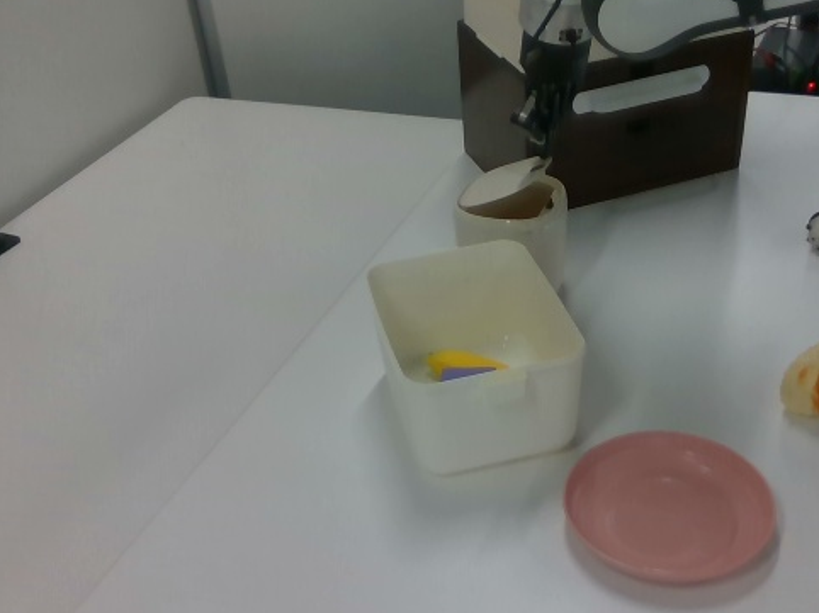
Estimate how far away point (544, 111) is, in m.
1.170
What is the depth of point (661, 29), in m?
0.936
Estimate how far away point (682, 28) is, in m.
0.936
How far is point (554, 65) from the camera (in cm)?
110.9
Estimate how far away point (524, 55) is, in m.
1.127
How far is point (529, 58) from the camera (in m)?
1.120
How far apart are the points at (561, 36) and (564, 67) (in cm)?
4.5
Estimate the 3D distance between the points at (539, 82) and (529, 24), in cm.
7.0
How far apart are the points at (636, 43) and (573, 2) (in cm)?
12.5
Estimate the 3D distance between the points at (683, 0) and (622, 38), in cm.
6.3
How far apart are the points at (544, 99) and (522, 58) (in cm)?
5.1
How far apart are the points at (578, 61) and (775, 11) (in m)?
0.252
